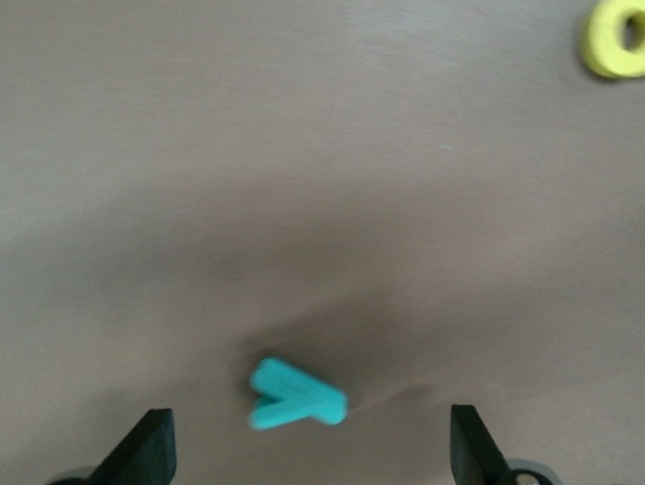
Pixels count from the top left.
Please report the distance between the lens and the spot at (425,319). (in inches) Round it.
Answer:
6
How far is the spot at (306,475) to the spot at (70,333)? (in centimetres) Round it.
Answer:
10
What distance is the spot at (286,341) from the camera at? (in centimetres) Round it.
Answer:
17
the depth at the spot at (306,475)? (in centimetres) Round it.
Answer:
18
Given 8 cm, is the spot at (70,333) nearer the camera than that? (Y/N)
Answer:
N
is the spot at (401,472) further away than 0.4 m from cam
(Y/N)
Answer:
N
